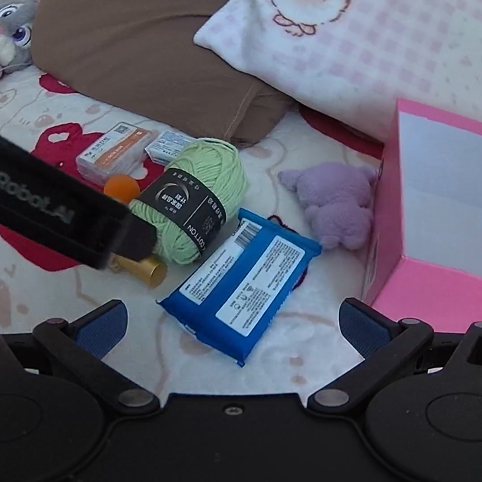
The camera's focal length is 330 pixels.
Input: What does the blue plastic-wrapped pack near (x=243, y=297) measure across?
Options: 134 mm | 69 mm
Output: 69 mm
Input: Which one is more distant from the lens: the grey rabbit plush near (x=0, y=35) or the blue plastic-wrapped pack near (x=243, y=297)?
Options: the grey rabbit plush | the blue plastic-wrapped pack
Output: the grey rabbit plush
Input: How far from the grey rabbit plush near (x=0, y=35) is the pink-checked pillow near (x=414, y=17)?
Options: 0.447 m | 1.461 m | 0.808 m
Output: 0.808 m
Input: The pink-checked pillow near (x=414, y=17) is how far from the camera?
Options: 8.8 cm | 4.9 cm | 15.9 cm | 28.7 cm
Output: 28.7 cm
